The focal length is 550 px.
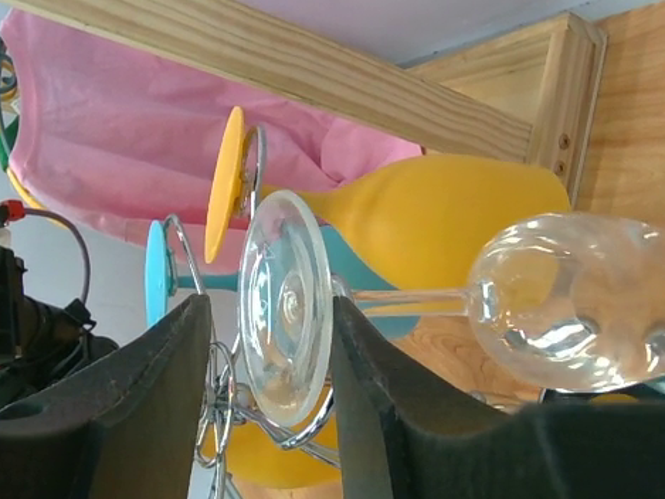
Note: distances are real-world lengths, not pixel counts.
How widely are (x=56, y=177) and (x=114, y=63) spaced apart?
211mm

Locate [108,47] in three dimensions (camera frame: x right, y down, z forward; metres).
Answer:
(-0.309, -0.278, 0.730)

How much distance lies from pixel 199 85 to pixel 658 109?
579mm

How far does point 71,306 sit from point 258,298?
1.462 feet

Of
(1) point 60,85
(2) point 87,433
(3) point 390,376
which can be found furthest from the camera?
(1) point 60,85

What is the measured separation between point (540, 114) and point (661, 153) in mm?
95

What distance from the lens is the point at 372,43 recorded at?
745mm

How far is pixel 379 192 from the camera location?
264mm

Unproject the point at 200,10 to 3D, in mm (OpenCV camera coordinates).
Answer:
(-83, -151, 338)

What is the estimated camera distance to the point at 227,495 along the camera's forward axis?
3.237 ft

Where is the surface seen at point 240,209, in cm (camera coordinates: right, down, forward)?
(-4.0, -1.8, 23.7)

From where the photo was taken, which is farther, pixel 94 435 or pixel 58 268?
pixel 58 268

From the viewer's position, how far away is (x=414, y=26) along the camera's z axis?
2.181 feet

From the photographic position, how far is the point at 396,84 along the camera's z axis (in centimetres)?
41.1

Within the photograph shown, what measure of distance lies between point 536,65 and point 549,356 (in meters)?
0.401

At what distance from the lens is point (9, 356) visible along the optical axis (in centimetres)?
42.5

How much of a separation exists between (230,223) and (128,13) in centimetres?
16.8

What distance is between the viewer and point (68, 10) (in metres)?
0.303

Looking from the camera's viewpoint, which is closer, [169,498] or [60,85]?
[169,498]

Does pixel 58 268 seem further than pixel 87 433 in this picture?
Yes

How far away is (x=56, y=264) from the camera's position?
2.872 ft

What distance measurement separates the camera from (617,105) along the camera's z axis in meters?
0.476

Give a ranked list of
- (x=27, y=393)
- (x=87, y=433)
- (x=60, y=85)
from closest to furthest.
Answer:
(x=87, y=433) → (x=27, y=393) → (x=60, y=85)
